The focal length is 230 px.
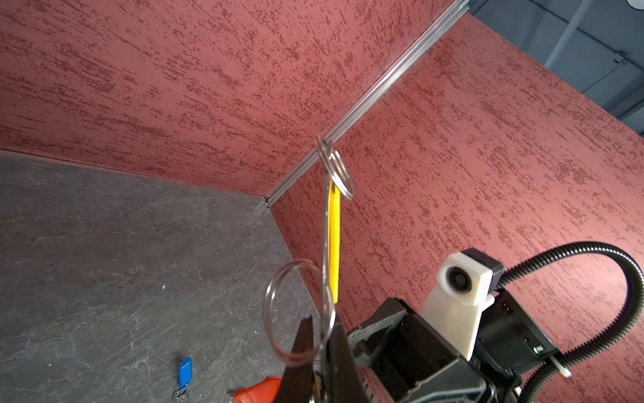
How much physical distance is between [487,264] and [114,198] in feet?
2.17

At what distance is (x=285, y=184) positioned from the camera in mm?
977

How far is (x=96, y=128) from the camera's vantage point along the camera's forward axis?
45.9 centimetres

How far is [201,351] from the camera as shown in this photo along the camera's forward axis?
0.45m

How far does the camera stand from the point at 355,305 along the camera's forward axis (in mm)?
801

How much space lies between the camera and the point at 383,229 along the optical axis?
30.62 inches

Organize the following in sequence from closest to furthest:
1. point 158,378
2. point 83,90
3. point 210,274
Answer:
point 158,378
point 83,90
point 210,274

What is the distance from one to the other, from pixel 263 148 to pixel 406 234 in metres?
0.54

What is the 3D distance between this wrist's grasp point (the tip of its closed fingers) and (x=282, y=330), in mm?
611

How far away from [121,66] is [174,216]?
317mm

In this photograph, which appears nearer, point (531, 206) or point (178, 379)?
point (178, 379)

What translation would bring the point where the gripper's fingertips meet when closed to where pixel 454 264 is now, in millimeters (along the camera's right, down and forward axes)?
(117, 1, 100)

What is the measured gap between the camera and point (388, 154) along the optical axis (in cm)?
79.3

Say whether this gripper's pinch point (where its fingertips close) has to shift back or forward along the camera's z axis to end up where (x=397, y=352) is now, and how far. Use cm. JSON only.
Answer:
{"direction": "forward", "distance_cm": 12.1}

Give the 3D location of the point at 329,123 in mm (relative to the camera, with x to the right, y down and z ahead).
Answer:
(39, -268, 846)

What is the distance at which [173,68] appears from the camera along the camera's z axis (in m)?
0.44

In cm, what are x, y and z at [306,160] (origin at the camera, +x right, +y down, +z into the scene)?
(-5.3, -15.4, 93.2)

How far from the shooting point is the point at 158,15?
373 mm

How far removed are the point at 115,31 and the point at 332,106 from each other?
562mm

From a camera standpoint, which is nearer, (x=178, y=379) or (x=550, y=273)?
(x=178, y=379)

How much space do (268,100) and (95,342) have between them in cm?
56.8

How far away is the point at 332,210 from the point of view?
75mm

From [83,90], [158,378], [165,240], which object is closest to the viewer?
[158,378]

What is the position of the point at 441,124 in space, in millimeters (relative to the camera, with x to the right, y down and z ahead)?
(389, -223, 719)

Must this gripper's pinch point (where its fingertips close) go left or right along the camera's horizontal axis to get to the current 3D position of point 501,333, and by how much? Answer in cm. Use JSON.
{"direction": "right", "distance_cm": 18.6}
